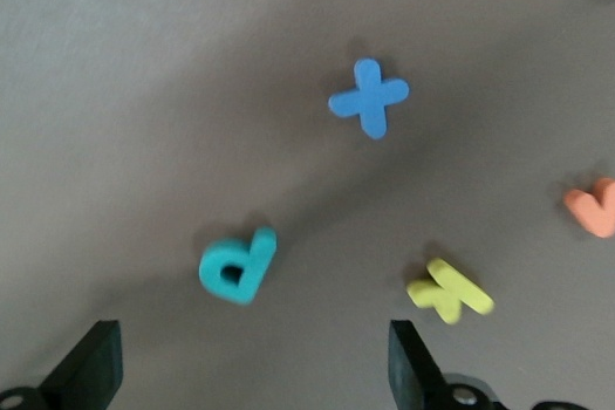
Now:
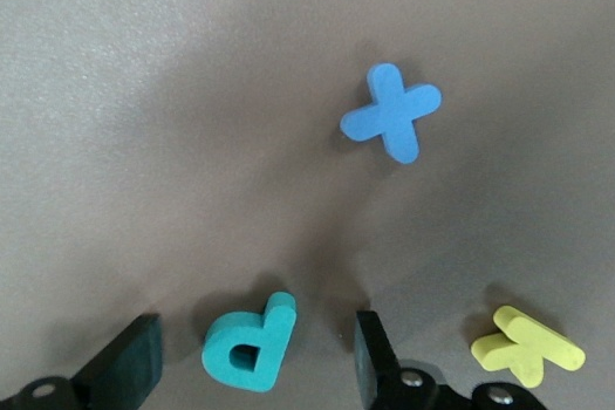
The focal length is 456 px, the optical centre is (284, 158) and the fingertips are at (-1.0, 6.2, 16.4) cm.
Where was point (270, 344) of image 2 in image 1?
[253, 267]
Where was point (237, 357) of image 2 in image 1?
[226, 275]
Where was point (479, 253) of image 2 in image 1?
[423, 215]
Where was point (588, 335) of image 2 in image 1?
[498, 288]
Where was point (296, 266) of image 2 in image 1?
[280, 207]
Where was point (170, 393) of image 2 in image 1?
[170, 297]
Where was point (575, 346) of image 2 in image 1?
[487, 296]
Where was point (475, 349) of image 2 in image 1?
[410, 289]
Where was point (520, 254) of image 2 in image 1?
[455, 220]
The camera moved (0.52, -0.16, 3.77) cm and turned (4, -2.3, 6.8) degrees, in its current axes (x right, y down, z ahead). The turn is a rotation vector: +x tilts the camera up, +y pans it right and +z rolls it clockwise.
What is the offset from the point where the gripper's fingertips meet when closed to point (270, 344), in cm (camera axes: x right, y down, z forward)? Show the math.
Same point in image 1: (253, 267)
Lens distortion: small
With the camera's turn undone = (253, 267) rotated by (-4, 2.3, -6.8) degrees = (286, 303)
Parallax in y = 303 - 344 = -41 px
Pixels from centre = 303 - 158 = 145 px
Depth = (focal length × move down - pixels from centre × move ahead) / parallax = (456 × (-0.16) - 145 × 3.77) / (-41) = (-72.96 - 546.65) / (-41) = -619.61 / (-41) = 15.1 cm
Right of the camera = (x - centre x) × depth / focal length = (270 - 284) × 15.1 / 456 = -0.5 cm
Down from the camera = (y - centre y) × depth / focal length = (344 - 158) × 15.1 / 456 = 6.2 cm
Offset = (right, down, depth) - fingertips = (-0.5, 6.2, 15.1) - (-1.0, 6.2, 16.4) = (0.5, 0.0, -1.3) cm
Would the fingertips close on that exact spot? yes
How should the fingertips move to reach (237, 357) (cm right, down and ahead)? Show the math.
Same point in image 1: (226, 275)
Lens distortion: small
With the camera's turn undone = (226, 275) rotated by (-4, 2.3, -6.8) degrees = (260, 314)
Parallax in y = 314 - 357 = -43 px
Pixels from centre = 314 - 158 = 156 px
Depth = (focal length × move down - pixels from centre × move ahead) / parallax = (456 × (-0.16) - 156 × 3.77) / (-43) = (-72.96 - 588.12) / (-43) = -661.08 / (-43) = 15.4 cm
Right of the camera = (x - centre x) × depth / focal length = (237 - 284) × 15.4 / 456 = -1.6 cm
Down from the camera = (y - centre y) × depth / focal length = (357 - 158) × 15.4 / 456 = 6.7 cm
Offset = (right, down, depth) - fingertips = (-1.6, 6.7, 15.4) - (-1.0, 6.2, 16.4) = (-0.6, 0.5, -1.0) cm
Would the fingertips close on that exact spot? yes
